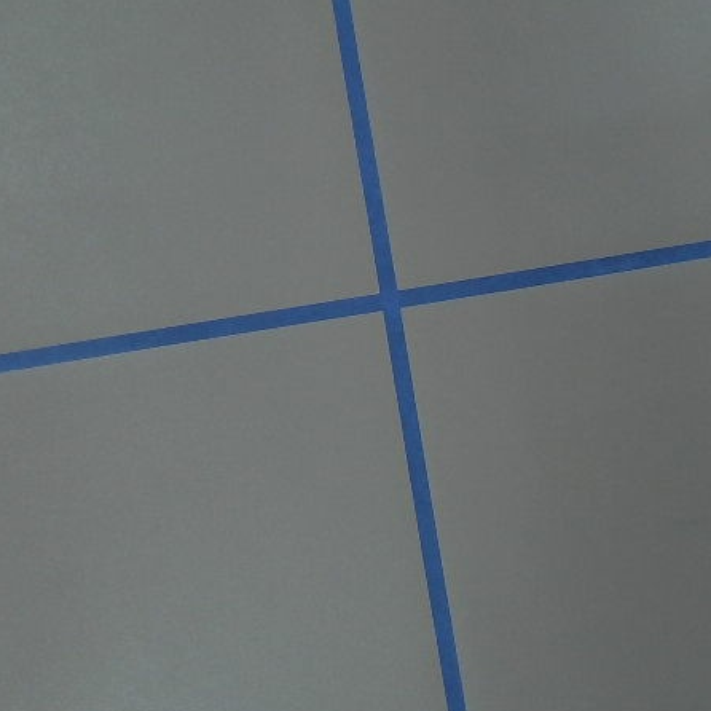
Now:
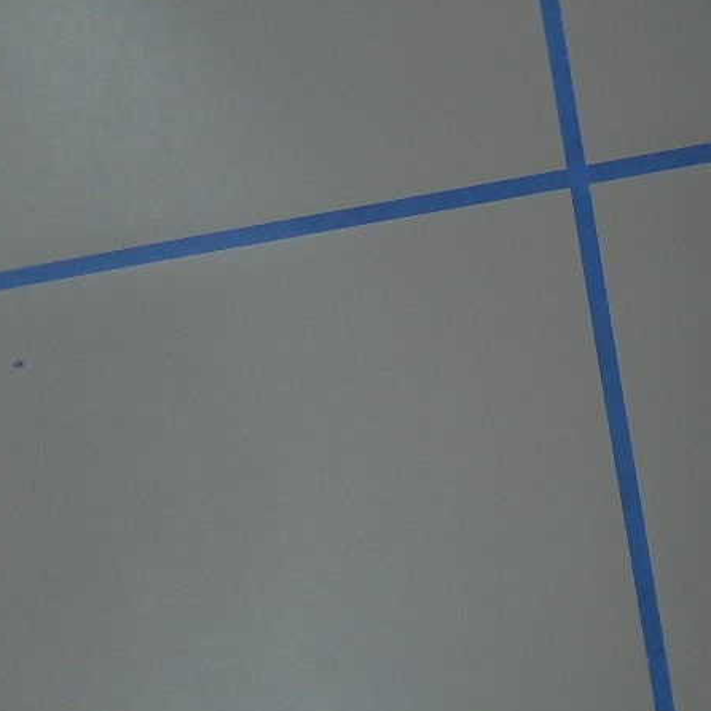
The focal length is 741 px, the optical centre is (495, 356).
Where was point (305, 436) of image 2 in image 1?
[125, 546]
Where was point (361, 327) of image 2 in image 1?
[182, 440]
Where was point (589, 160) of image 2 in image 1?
[400, 286]
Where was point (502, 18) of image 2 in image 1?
[320, 152]
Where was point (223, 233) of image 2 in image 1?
[45, 348]
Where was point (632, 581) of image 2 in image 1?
[440, 675]
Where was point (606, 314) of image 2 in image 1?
[416, 428]
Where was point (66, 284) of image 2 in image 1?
out of view
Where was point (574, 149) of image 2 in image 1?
[387, 276]
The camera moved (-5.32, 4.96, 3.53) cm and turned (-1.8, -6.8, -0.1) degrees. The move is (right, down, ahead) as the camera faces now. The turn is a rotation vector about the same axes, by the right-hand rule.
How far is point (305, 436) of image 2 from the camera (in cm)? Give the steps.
Same point in image 1: (125, 546)
Lens distortion: small
With the camera's turn undone = (125, 546) rotated by (1.8, 6.8, 0.1) degrees = (231, 512)
Parallax in y = 512 - 436 = 76 px
Pixels from centre = 512 - 356 = 156 px
Depth = (focal length · move down - pixels from centre · move ahead) / parallax = (741 · 4.96 - 156 · 3.53) / 76 = (3675.36 - 550.68) / 76 = 3124.68 / 76 = 41.1 cm
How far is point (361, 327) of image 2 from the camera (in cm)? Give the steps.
Same point in image 1: (182, 440)
Lens distortion: small
With the camera's turn undone = (182, 440) rotated by (1.8, 6.8, 0.1) degrees = (282, 413)
Parallax in y = 413 - 327 = 86 px
Pixels from centre = 413 - 356 = 57 px
Depth = (focal length · move down - pixels from centre · move ahead) / parallax = (741 · 4.96 - 57 · 3.53) / 86 = (3675.36 - 201.21) / 86 = 3474.15 / 86 = 40.4 cm
